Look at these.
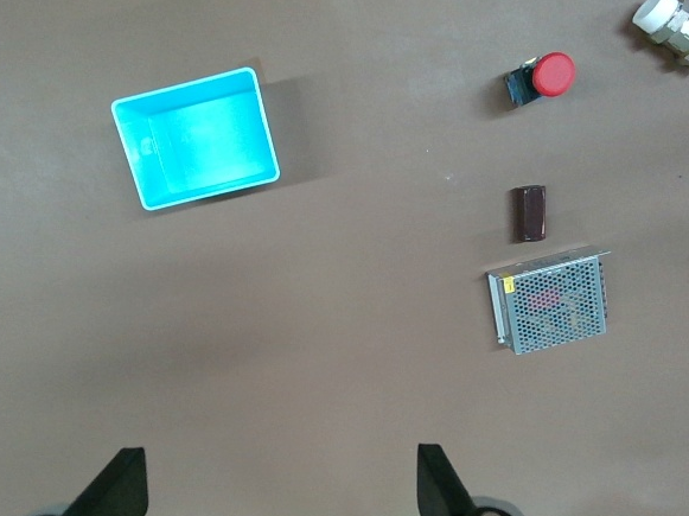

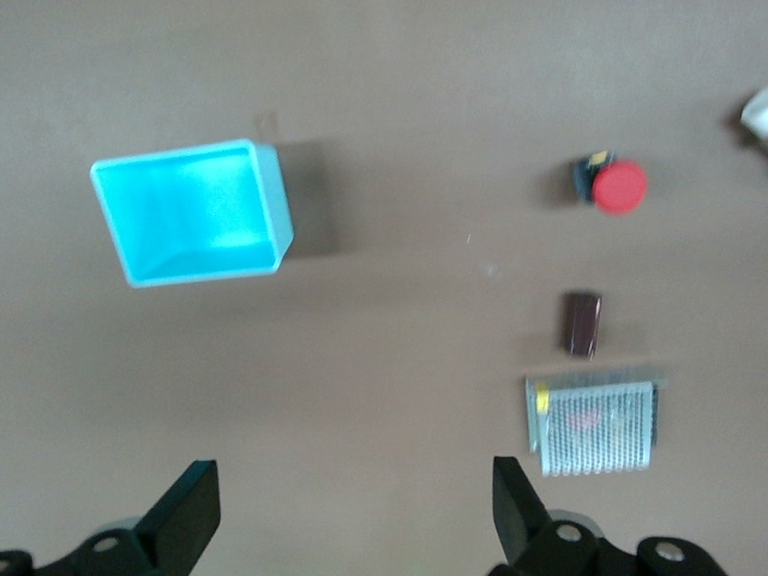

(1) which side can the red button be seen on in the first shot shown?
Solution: Right
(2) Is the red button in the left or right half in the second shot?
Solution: Right
